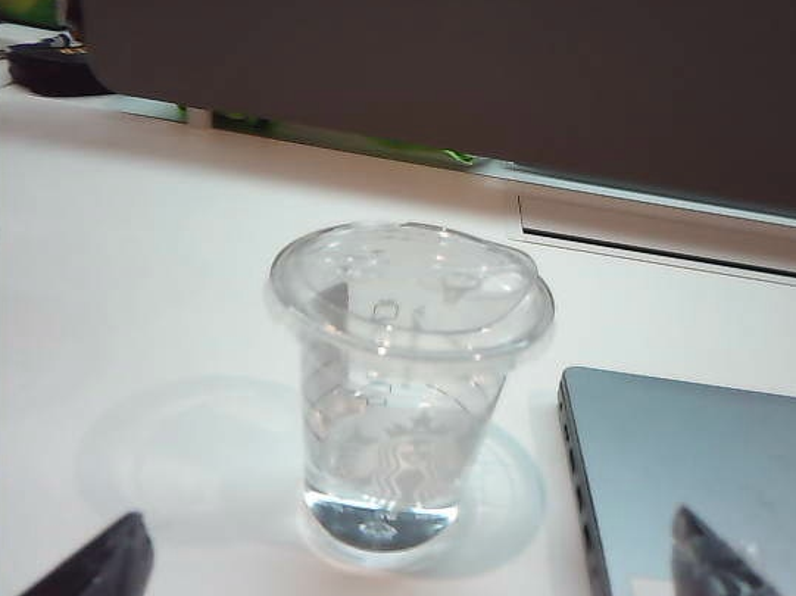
* **the cup at (406, 384) lateral side:** left
